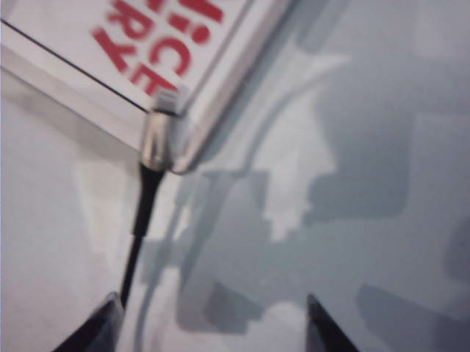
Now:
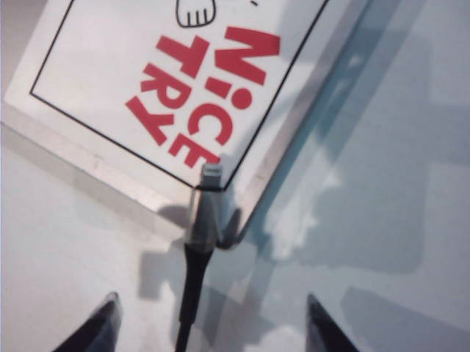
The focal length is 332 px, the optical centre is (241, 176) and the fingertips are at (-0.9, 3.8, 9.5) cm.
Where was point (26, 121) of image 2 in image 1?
out of view
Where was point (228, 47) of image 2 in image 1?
out of view
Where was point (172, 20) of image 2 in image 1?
out of view
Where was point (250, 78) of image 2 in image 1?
[209, 15]
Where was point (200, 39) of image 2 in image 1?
out of view
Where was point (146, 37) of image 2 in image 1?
out of view
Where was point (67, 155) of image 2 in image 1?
[31, 78]
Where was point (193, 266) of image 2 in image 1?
[146, 184]
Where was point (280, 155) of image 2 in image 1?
[233, 91]
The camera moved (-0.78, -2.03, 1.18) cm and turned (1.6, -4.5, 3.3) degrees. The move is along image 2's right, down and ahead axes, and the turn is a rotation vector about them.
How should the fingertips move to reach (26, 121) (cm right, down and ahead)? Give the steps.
Match in image 1: out of view, so can't triangulate
Depth by eye ≈ 11.6 cm
Right of the camera = (x - centre x) × depth / focal length = (26 - 241) × 11.6 / 332 = -7.5 cm
Down from the camera = (y - centre y) × depth / focal length = (121 - 176) × 11.6 / 332 = -1.9 cm
Offset = (right, down, depth) - fingertips = (-7.5, -1.9, 11.6) - (-0.9, 3.8, 9.5) = (-6.6, -5.7, 2.1) cm
If I closed now, would that point be between the fingertips? no
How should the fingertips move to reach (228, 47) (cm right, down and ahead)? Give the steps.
Match in image 1: out of view, so can't triangulate
Depth by eye ≈ 10.4 cm
Right of the camera = (x - centre x) × depth / focal length = (228 - 241) × 10.4 / 332 = -0.4 cm
Down from the camera = (y - centre y) × depth / focal length = (47 - 176) × 10.4 / 332 = -4.0 cm
Offset = (right, down, depth) - fingertips = (-0.4, -4.0, 10.4) - (-0.9, 3.8, 9.5) = (0.5, -7.8, 0.9) cm
If I closed now, would that point be between the fingertips? no
